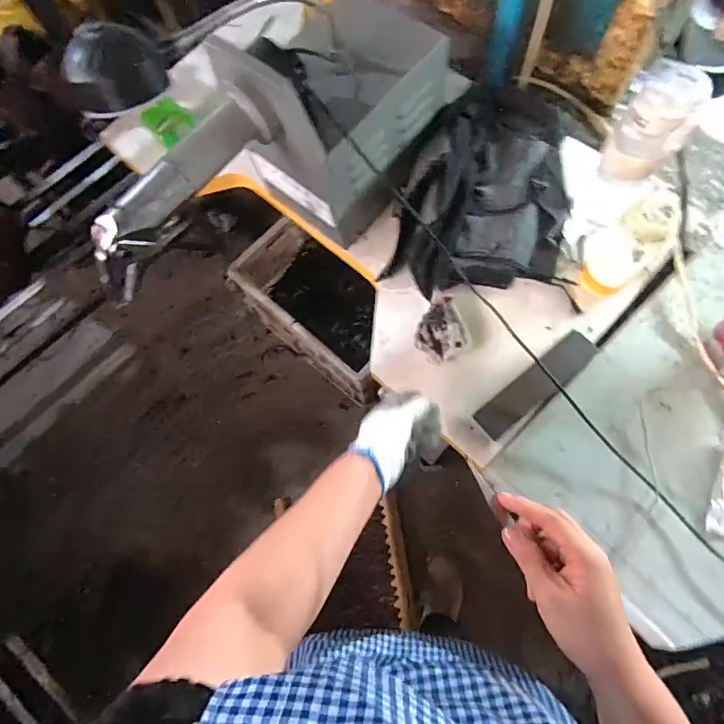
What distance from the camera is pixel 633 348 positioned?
0.669 m

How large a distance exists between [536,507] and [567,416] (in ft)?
1.004

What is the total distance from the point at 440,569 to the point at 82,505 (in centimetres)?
124.4

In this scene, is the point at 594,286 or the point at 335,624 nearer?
the point at 594,286

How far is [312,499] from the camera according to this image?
458 millimetres

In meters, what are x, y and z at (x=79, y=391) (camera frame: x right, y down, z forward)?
(-1.046, 0.110, 1.664)

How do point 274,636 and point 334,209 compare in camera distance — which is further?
point 334,209

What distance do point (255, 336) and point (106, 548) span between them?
0.862 metres

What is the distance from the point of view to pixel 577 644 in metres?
0.327

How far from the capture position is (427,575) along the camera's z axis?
1.334 metres

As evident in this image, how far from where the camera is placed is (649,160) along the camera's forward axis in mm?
585

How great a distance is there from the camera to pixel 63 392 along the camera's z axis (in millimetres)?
1757

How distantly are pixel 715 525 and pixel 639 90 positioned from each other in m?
0.559

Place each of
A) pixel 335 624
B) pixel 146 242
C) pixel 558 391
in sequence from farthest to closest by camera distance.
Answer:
1. pixel 335 624
2. pixel 558 391
3. pixel 146 242

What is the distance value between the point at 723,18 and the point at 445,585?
1.502m

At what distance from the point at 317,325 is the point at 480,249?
770mm

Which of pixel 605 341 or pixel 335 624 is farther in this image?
pixel 335 624

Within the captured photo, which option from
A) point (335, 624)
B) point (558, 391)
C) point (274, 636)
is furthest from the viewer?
point (335, 624)

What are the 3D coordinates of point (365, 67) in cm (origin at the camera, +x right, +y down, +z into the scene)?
(0.4, -40.2, 61.8)

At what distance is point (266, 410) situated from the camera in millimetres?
1614

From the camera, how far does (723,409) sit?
25.12 inches

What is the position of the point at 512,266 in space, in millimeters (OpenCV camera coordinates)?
(243, -155, 732)

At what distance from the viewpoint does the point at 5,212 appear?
3.963 ft
